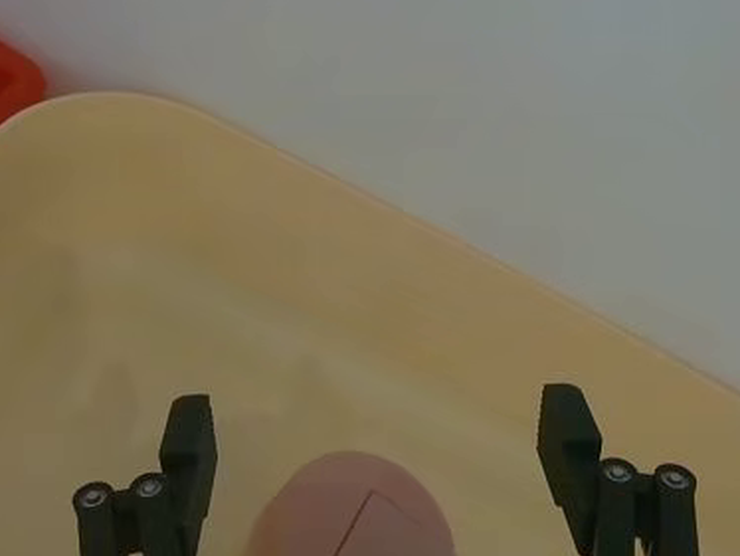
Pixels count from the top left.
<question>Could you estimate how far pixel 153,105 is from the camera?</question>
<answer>23.7cm</answer>
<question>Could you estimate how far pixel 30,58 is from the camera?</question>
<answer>25.7cm</answer>
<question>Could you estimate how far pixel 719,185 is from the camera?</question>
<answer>23.5cm</answer>
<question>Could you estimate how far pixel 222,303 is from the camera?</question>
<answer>28.5cm</answer>
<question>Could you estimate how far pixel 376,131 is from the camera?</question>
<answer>25.7cm</answer>
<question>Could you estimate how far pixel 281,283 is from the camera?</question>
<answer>27.9cm</answer>
